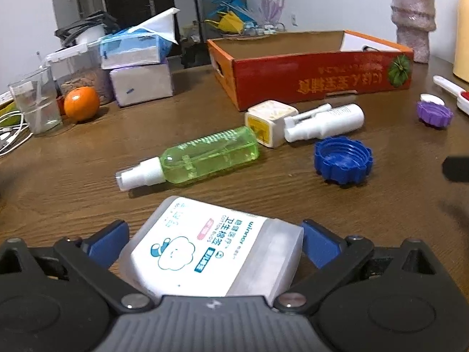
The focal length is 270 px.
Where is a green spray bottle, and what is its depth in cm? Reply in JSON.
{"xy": [191, 160], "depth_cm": 23.1}
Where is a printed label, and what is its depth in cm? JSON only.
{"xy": [195, 251], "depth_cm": 12.0}
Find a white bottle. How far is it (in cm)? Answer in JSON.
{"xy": [346, 118], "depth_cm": 26.0}
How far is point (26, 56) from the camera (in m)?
2.065
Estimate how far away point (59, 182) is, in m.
0.270
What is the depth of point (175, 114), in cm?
38.0
